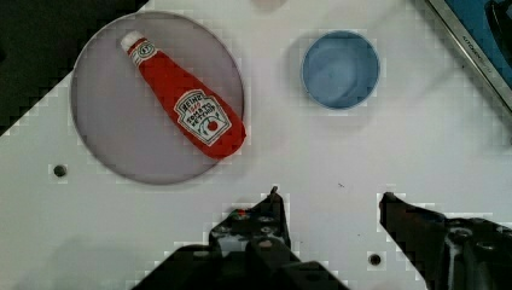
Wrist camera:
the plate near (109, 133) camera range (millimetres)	550
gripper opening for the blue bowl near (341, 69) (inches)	4.4
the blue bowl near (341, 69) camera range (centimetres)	55.2
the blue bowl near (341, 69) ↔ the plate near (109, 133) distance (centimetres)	35.5
